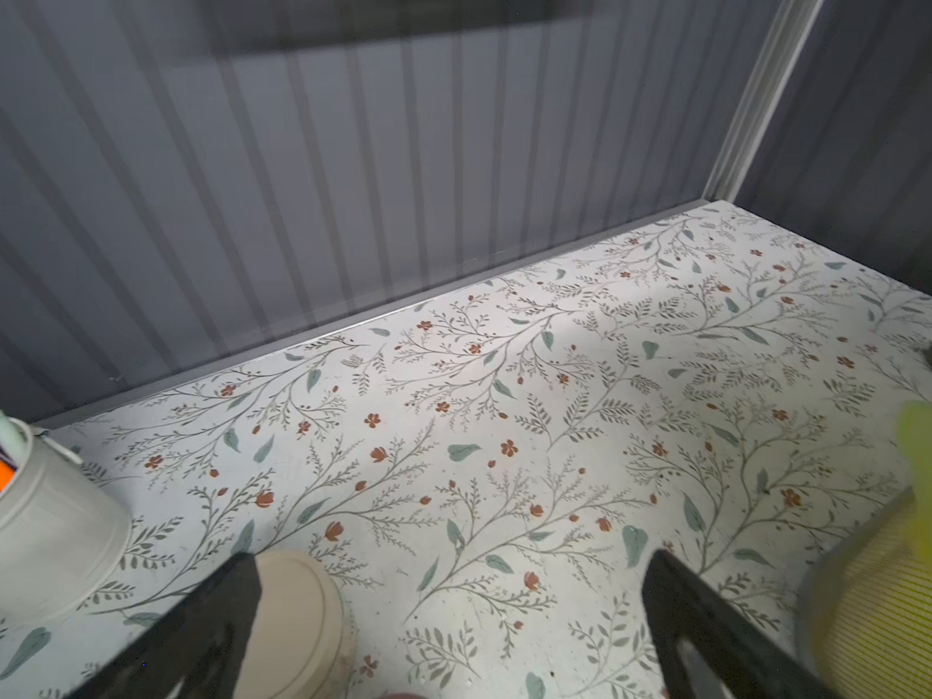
How much should the hand move in the plane normal to the approach direction to point right at the cream-lidded jar located at (295, 617)? Answer: Left by 8.9 cm; down by 14.4 cm.
What distance along the pointing axis separates the jaws from the cream-lidded jar located at (295, 617)? Answer: Roughly 7.4 cm.
